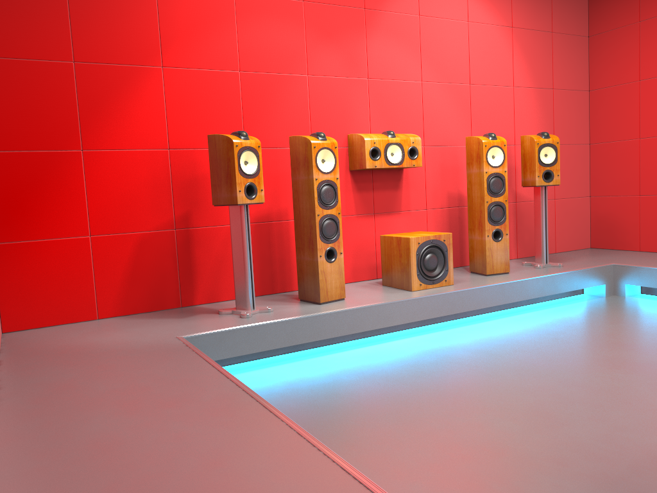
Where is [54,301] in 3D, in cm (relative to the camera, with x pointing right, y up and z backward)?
(-158, -32, -328)

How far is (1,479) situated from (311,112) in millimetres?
3058

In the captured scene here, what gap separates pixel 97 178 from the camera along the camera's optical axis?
3349 mm

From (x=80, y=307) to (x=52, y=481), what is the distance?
207 cm

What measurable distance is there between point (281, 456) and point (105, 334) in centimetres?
185

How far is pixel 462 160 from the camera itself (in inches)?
185

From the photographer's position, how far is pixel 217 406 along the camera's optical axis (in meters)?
1.88

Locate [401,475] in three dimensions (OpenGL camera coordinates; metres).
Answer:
(0.24, -0.75, -1.86)

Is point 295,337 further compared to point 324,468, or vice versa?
point 295,337

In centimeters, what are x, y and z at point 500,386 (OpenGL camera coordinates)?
(79, -65, -262)

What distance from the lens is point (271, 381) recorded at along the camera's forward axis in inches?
113

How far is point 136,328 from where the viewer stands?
309 centimetres

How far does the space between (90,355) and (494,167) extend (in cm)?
298

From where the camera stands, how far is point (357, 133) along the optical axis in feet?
13.3

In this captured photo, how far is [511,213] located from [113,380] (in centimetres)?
379

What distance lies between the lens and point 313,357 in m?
3.24

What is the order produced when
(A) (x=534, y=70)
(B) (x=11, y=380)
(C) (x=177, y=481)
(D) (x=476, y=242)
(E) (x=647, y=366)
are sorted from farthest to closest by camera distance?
(A) (x=534, y=70) → (D) (x=476, y=242) → (E) (x=647, y=366) → (B) (x=11, y=380) → (C) (x=177, y=481)

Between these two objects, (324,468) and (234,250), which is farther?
(234,250)

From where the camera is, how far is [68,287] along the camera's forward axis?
3308 mm

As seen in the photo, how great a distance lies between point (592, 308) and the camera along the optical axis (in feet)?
13.4

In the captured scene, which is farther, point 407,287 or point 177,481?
point 407,287

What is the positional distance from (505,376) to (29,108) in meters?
2.91

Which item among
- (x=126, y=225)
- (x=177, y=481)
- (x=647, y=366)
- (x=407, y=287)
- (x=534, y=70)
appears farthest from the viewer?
(x=534, y=70)
